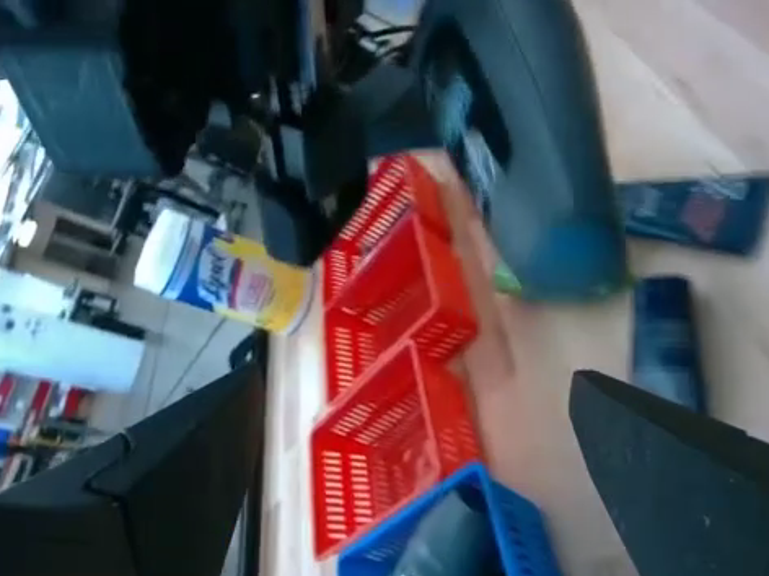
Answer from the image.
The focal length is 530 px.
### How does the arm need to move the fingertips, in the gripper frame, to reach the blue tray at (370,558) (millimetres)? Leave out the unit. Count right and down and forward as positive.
[-10, +237, +183]

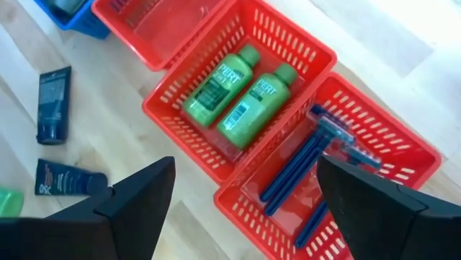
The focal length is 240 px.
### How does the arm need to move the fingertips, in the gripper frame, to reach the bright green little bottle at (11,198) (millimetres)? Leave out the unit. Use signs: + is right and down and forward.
[-278, +122, +142]

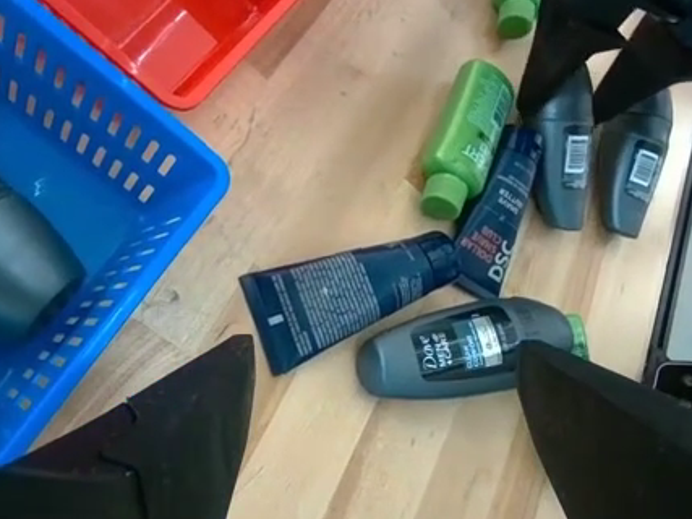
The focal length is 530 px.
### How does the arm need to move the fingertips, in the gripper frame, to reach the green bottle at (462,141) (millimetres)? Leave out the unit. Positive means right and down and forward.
[+56, -23, +194]

